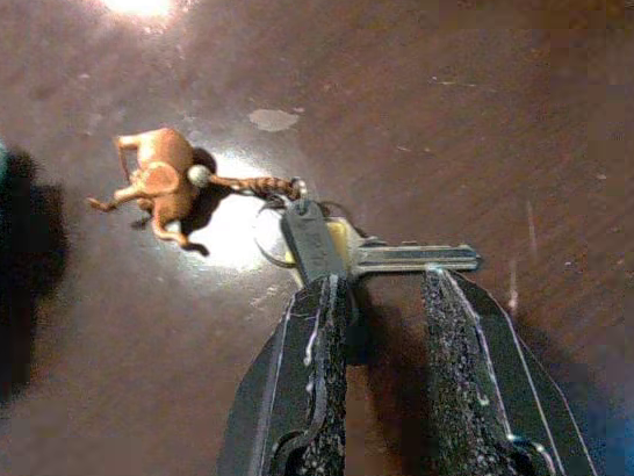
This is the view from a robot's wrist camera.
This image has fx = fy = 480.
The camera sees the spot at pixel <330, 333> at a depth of 8.7 centimetres.
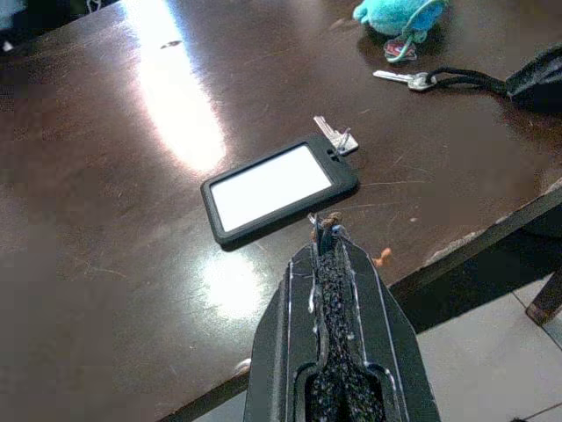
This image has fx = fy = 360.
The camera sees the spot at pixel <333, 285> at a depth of 8.5 centimetres.
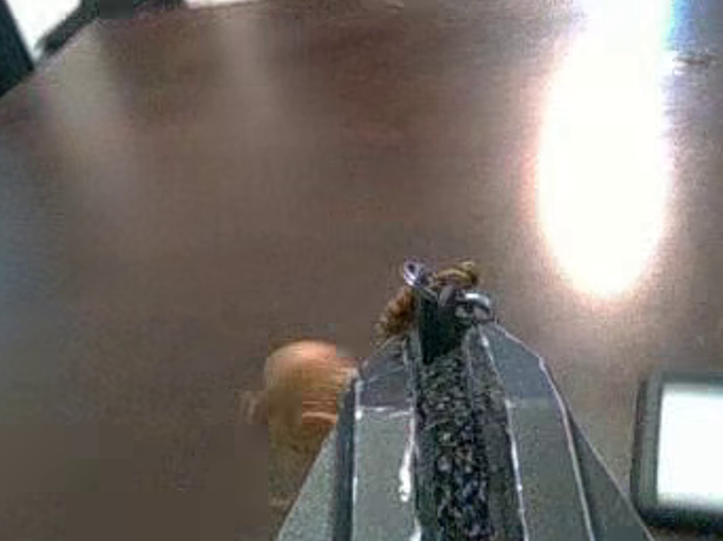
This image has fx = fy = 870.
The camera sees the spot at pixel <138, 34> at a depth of 83.8 centimetres.
